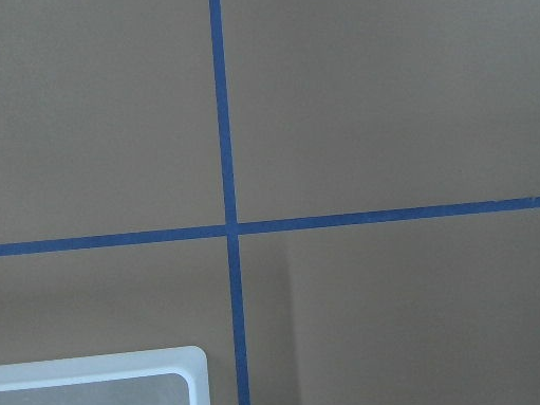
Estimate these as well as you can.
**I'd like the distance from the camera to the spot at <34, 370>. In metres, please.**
0.365 m.

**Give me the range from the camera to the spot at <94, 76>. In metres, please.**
0.439 m.

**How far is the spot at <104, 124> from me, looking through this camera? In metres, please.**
The camera is 0.436 m from the spot at <104, 124>.

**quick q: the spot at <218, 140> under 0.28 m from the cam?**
No

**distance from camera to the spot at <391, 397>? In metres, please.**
I'd estimate 0.416 m.

